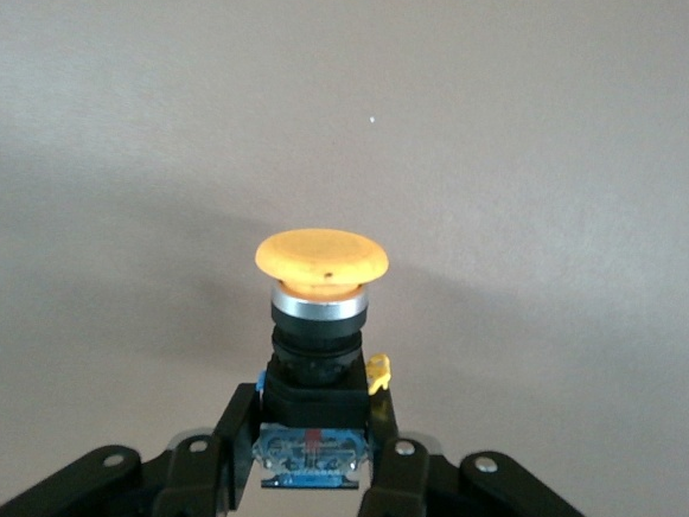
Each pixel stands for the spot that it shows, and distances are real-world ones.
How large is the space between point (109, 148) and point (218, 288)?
93 mm

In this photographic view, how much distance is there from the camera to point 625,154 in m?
0.250

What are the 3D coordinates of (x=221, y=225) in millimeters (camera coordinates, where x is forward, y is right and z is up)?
(246, -66, 18)

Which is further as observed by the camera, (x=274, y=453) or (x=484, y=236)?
(x=484, y=236)

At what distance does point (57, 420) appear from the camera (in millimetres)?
254

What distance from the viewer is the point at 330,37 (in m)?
0.238

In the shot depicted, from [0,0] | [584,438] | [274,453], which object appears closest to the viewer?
[274,453]

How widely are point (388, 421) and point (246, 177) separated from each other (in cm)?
15.6

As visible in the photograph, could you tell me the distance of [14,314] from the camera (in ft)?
0.810

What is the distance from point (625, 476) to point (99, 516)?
28.5 cm

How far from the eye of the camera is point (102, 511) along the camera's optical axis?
0.101 m

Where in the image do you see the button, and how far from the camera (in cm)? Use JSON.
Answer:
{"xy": [320, 321], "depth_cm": 12.6}

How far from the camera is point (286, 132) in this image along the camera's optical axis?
242mm

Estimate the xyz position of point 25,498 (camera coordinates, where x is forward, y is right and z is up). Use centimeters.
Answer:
(9.5, -6.7, -5.0)

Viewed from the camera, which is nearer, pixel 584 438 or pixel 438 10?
pixel 438 10

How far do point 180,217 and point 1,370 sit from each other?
13.1 centimetres

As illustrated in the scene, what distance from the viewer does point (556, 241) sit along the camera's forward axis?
253 mm

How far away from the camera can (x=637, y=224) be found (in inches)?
10.00
